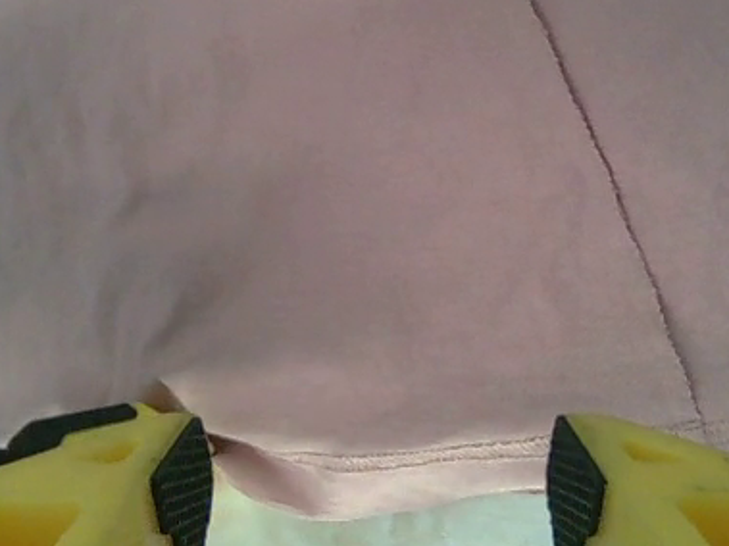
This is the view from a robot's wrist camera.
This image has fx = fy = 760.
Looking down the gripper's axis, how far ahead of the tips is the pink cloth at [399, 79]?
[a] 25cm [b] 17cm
b
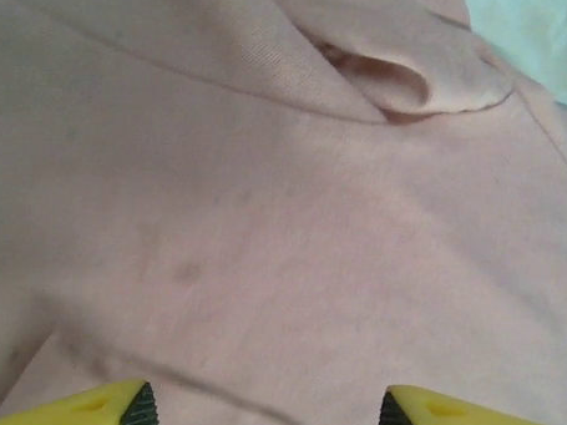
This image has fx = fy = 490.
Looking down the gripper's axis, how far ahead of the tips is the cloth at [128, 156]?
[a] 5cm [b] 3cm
a
